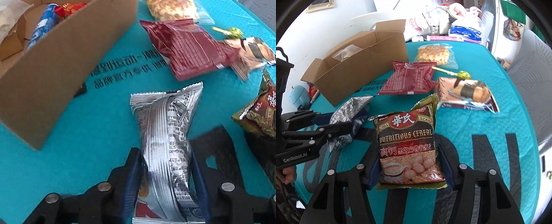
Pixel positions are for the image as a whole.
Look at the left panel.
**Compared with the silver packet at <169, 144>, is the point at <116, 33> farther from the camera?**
Yes

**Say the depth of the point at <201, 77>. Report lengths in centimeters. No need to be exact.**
19 centimeters

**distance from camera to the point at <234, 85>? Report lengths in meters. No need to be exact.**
0.19 meters

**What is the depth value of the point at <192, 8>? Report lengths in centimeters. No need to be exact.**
25 centimeters

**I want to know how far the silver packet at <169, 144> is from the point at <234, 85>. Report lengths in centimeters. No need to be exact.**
14 centimeters

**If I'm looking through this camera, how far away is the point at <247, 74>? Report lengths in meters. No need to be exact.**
0.18 meters

